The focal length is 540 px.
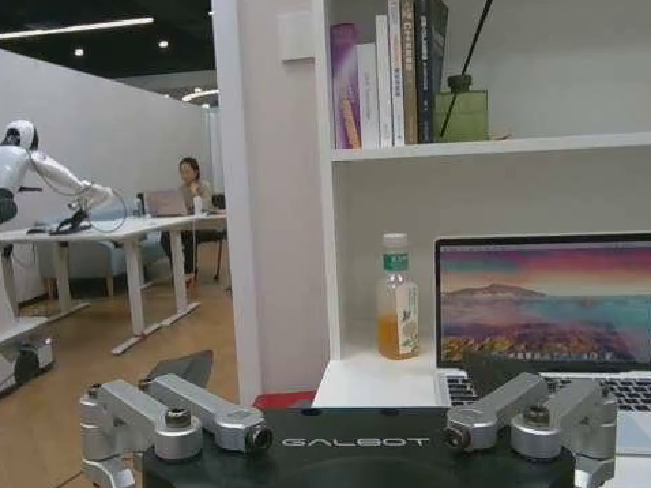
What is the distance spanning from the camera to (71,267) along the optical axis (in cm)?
432.1

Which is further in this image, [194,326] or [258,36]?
[194,326]

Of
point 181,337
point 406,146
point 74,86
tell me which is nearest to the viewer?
point 406,146

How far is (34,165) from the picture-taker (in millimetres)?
2802

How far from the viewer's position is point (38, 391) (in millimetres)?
2577

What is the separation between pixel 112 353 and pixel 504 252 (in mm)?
2834

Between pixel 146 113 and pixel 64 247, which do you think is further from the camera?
pixel 146 113

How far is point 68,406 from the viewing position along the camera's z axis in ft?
7.902

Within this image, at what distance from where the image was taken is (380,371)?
839 mm

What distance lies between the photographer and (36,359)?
2.737 meters

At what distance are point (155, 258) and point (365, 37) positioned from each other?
407.2cm

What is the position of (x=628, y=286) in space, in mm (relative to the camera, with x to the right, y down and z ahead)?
(406, 57, 725)

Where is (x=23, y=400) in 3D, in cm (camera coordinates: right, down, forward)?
(-143.0, 73.9, 249.5)

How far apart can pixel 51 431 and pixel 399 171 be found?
1.931 metres

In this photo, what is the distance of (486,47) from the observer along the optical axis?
100.9 cm

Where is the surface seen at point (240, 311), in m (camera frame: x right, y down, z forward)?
(-0.182, 0.144, 1.147)

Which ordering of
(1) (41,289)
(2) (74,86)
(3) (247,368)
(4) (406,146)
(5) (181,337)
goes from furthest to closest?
(2) (74,86), (1) (41,289), (5) (181,337), (3) (247,368), (4) (406,146)

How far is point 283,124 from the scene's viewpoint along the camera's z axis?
109.3 cm

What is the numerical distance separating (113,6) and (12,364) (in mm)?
4504

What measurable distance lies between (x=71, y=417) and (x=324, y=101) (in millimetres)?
2045

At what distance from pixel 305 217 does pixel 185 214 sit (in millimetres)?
3340

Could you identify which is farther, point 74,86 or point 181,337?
point 74,86

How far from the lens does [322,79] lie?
82.5cm
